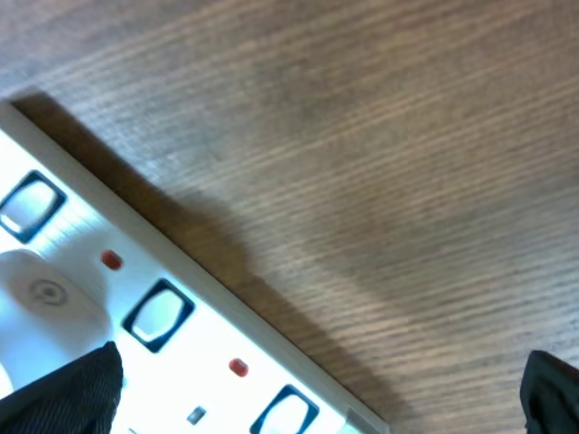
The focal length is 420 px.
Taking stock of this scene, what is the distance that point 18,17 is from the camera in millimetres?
150

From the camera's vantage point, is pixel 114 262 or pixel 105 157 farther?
pixel 105 157

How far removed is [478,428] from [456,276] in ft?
0.197

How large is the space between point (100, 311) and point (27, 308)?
28mm

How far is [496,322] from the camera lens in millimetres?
139

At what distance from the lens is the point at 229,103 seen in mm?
142

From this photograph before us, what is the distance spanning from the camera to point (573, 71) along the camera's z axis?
119 mm

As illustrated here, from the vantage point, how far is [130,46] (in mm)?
145

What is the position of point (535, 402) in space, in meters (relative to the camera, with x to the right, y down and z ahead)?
(0.053, 0.040, 0.085)

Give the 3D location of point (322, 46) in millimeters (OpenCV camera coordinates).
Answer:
(11, -54, 132)

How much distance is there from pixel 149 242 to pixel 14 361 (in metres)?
0.051

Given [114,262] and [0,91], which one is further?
[0,91]

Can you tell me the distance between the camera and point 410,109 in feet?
0.428

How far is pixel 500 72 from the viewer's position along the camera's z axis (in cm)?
12.3

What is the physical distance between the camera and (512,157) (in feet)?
0.417

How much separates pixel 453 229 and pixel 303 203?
5.1 centimetres

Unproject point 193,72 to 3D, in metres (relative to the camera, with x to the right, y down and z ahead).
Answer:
(-0.032, -0.048, 0.142)

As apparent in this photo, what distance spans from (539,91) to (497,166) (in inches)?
1.00

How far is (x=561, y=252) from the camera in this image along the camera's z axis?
5.11 inches

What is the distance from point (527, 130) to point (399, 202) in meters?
0.045
